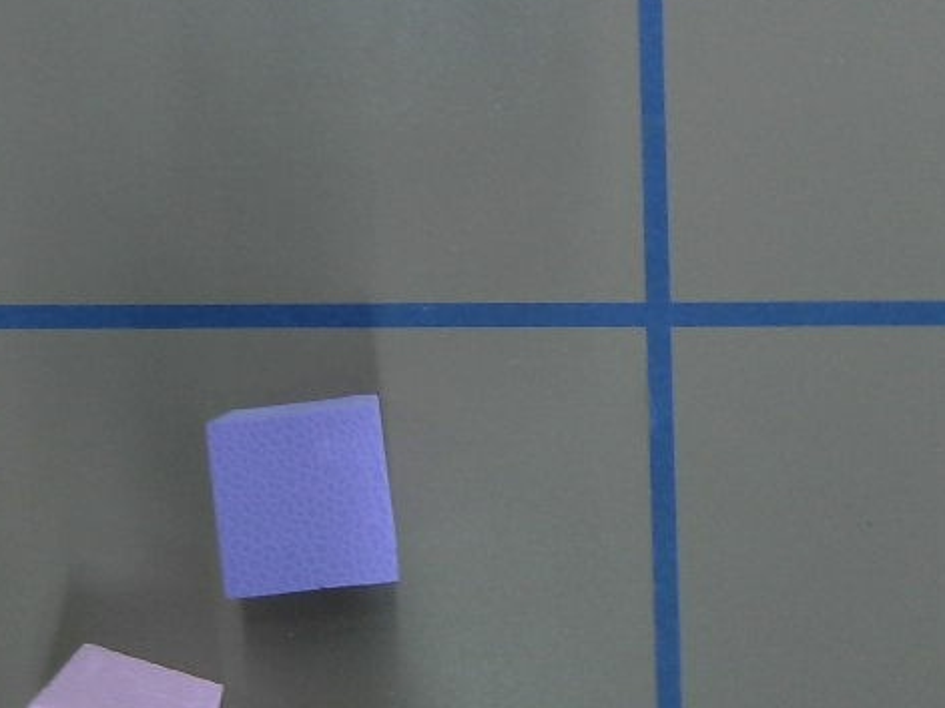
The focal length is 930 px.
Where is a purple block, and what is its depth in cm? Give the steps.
Position in the image: (299, 470)
Endpoints: (291, 405), (313, 589)
Span in pixels = sqrt((313 - 291)^2 + (589 - 405)^2) = 185 px
Real span: about 6.3 cm
Distance from the camera = focal length * real span / span in pixels = 930 * 6.3 / 185 = 31.7 cm
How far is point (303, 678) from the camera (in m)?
0.38
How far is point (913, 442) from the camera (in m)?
0.37
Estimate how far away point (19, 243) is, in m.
0.39
